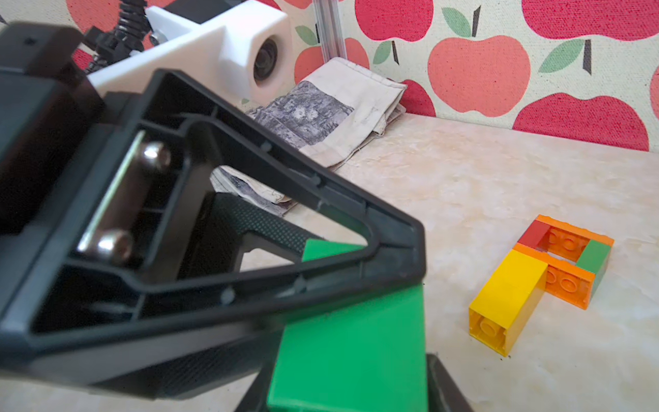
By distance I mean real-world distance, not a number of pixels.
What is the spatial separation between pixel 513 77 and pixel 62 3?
2.191 feet

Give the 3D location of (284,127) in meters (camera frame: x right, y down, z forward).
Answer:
(-0.074, -0.126, 0.582)

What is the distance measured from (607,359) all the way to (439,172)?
0.30 metres

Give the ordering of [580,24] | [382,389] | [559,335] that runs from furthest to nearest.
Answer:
1. [580,24]
2. [559,335]
3. [382,389]

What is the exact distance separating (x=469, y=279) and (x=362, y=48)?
0.55 meters

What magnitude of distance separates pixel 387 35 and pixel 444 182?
342mm

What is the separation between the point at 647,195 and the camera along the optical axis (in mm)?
378

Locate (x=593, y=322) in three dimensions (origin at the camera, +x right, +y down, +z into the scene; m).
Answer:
(0.218, 0.088, 0.282)

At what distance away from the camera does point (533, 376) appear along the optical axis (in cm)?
26.0

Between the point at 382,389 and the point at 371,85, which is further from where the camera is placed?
the point at 371,85

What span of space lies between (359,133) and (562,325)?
409 mm

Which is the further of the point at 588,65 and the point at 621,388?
the point at 588,65

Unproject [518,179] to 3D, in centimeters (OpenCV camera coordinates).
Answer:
(25.6, -3.5, 45.5)

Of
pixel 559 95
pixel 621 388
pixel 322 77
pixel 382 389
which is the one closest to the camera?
pixel 382 389

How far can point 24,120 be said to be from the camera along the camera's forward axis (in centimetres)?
7.3

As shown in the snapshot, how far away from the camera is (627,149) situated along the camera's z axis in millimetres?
454

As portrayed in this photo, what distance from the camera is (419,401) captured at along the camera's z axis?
81 millimetres

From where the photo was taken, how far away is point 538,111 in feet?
1.74

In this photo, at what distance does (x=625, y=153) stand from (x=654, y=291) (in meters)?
0.24

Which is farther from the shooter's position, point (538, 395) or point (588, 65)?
point (588, 65)

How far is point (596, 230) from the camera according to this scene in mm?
356

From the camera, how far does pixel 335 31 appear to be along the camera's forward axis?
74.5 cm

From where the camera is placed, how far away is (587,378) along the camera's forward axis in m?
0.25
